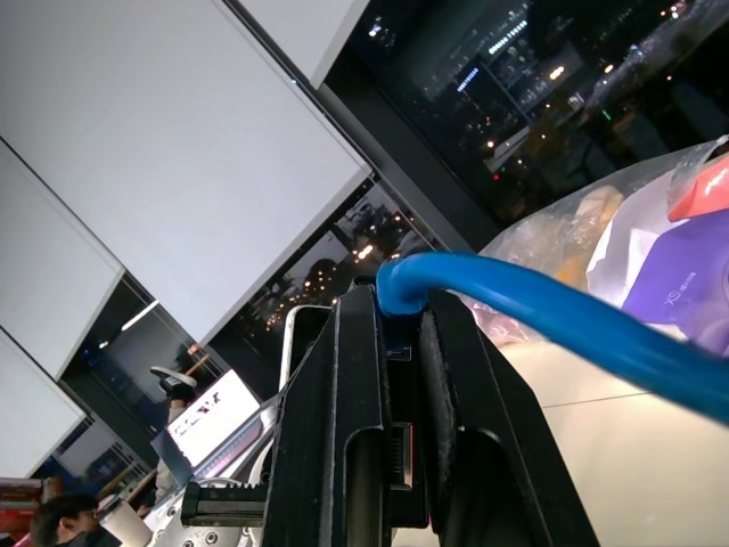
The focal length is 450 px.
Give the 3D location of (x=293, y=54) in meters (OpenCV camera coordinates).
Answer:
(-0.138, -0.464, 0.946)

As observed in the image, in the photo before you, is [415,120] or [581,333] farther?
[415,120]

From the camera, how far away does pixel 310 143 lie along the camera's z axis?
40.51 inches

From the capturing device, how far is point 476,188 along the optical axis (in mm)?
1109

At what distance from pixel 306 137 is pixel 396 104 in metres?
0.231

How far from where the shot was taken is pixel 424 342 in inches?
3.07

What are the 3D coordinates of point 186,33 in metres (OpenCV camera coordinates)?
(-0.388, -0.541, 1.004)

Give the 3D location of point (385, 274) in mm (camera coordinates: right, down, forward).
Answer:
(5, 0, 78)

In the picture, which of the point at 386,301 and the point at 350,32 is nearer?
the point at 386,301

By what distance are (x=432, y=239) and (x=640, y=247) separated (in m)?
0.825

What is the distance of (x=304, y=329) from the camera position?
21.4 centimetres

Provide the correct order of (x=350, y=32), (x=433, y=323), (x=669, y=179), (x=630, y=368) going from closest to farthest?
1. (x=630, y=368)
2. (x=433, y=323)
3. (x=669, y=179)
4. (x=350, y=32)

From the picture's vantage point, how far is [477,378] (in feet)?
0.213

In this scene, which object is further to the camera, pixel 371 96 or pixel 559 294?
pixel 371 96

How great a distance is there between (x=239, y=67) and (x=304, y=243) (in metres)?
0.454

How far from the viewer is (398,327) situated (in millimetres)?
82

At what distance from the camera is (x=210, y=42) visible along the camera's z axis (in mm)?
998

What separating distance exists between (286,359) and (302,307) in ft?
0.088

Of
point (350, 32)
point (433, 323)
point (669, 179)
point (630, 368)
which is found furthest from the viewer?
point (350, 32)

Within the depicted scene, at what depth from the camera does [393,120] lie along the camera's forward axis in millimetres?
1074

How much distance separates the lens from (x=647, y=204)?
339mm

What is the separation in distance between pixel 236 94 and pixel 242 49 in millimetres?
96
